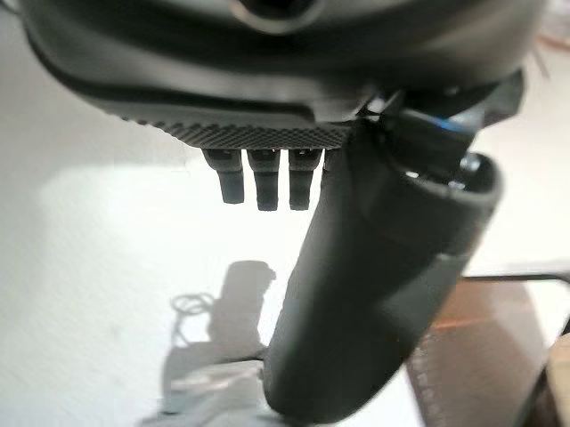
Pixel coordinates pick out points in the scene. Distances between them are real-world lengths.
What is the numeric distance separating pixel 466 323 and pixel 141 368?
0.665 metres

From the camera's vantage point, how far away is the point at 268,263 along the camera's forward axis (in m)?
0.629

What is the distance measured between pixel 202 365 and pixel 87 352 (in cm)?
21.7

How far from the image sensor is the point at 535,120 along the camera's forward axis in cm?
84.5

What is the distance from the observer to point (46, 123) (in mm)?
707

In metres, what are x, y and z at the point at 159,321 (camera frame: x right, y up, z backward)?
(-0.261, -0.221, -0.569)

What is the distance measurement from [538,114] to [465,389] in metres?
0.813

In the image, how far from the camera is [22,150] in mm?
674

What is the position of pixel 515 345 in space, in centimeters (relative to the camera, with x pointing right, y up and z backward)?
(48.3, -29.3, -61.4)

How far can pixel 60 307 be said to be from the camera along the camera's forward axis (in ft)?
1.839

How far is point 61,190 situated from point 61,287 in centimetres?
22.1

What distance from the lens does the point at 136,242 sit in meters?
0.620

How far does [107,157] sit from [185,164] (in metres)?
0.186

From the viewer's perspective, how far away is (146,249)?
2.024 ft

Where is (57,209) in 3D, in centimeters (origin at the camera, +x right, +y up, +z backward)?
(-51.5, 0.2, -62.9)

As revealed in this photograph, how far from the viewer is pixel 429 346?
0.590 meters

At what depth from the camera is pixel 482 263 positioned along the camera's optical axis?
0.668 metres

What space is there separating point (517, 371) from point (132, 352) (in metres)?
0.782
